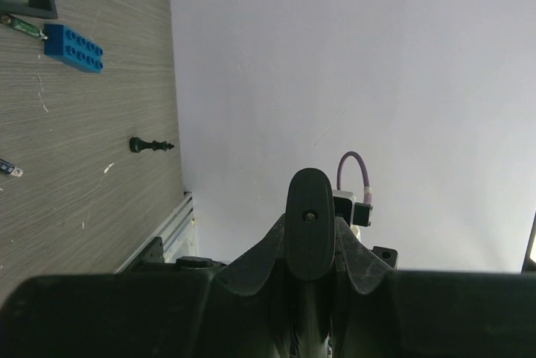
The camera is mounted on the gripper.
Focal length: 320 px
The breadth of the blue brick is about 0.036 metres.
